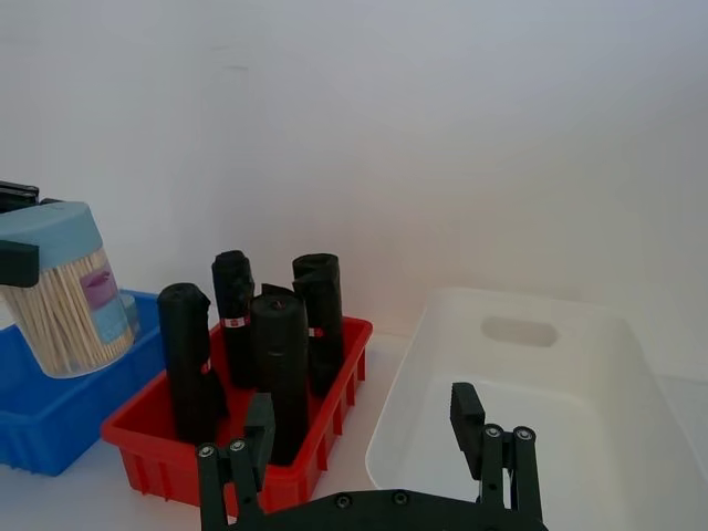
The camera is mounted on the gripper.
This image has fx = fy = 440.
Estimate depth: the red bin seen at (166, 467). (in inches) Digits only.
13.8

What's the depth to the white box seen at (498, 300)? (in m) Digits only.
0.482

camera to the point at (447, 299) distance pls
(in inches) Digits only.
19.2

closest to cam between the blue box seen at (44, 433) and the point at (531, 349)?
blue box seen at (44, 433)

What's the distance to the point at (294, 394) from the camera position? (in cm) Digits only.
36.9

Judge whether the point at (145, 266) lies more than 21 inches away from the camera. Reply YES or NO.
YES

